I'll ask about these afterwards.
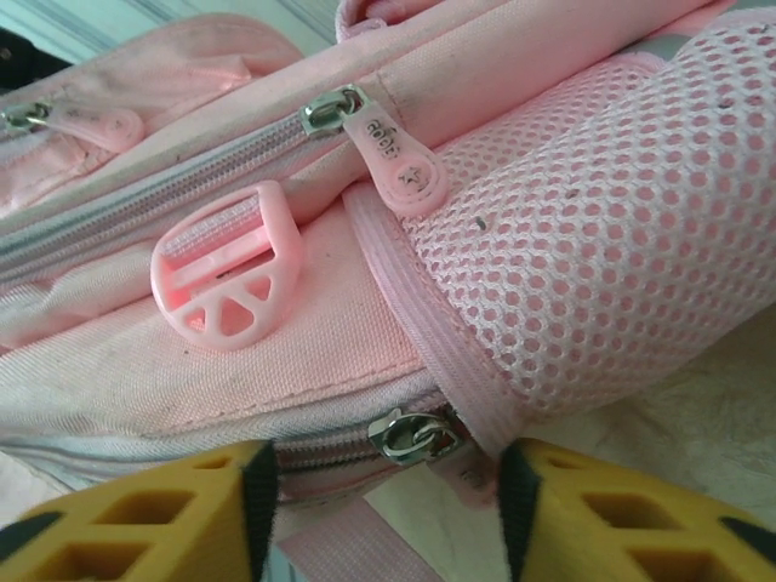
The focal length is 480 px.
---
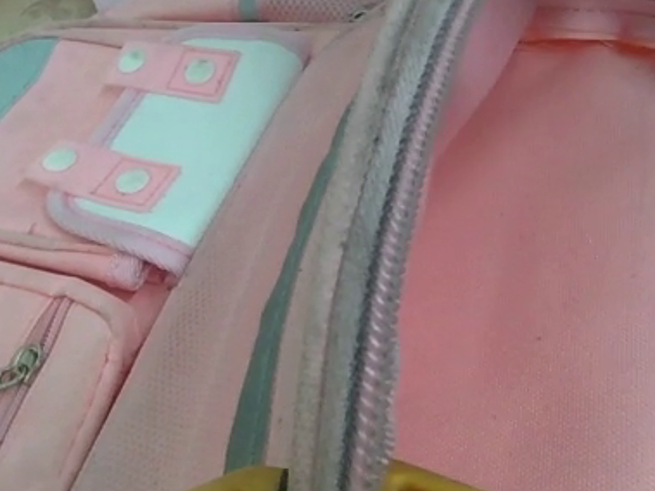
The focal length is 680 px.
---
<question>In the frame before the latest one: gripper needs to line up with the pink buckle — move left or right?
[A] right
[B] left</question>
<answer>[B] left</answer>
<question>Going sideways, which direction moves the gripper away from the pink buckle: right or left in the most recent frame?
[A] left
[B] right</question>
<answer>[B] right</answer>
